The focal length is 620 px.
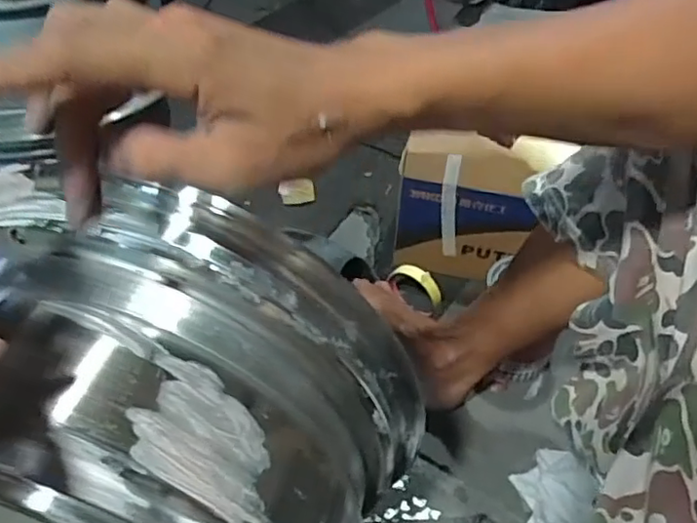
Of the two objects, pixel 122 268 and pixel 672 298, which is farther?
pixel 672 298

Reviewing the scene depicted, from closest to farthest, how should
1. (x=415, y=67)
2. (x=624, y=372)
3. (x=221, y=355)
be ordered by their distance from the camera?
(x=415, y=67), (x=221, y=355), (x=624, y=372)

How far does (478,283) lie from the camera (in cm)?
94.2

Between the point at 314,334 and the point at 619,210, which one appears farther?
the point at 619,210

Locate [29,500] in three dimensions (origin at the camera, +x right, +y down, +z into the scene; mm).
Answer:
(-127, 95, 247)

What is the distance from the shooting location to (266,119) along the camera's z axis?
0.251 metres

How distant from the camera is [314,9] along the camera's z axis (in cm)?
161.1

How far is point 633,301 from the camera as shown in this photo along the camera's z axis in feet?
1.582

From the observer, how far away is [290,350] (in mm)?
387

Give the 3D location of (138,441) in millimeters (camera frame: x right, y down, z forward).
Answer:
(-100, 86, 297)

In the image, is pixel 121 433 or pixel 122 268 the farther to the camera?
pixel 122 268

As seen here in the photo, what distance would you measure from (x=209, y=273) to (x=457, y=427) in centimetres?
47.9

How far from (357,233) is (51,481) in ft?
2.512

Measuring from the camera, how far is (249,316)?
381 millimetres

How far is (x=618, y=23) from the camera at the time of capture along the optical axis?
29.7 cm

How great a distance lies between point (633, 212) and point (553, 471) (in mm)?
367

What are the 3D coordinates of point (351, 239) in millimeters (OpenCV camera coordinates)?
(5, -35, 994)

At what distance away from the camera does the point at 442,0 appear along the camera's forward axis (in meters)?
1.650

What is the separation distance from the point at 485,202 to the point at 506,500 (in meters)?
0.368

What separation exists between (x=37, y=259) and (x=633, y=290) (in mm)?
420

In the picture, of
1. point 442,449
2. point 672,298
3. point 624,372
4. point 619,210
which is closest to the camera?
point 672,298

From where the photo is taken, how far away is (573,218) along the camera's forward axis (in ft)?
1.702

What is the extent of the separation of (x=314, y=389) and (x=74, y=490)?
0.542ft
